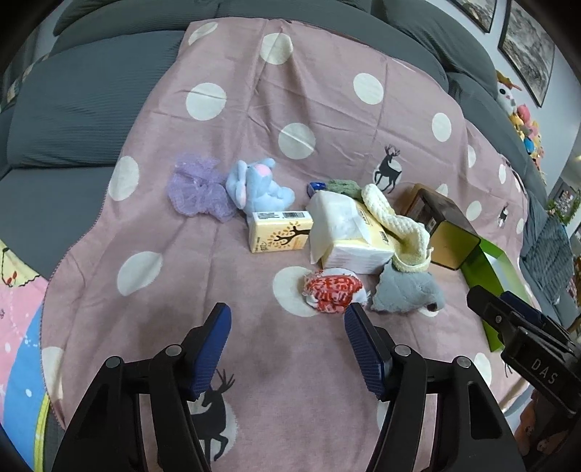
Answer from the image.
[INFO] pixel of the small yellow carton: (x=280, y=236)
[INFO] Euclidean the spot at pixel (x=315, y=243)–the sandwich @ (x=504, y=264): not visible
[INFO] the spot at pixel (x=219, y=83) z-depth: 29 centimetres
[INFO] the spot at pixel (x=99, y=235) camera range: 24 centimetres
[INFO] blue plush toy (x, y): (x=256, y=187)
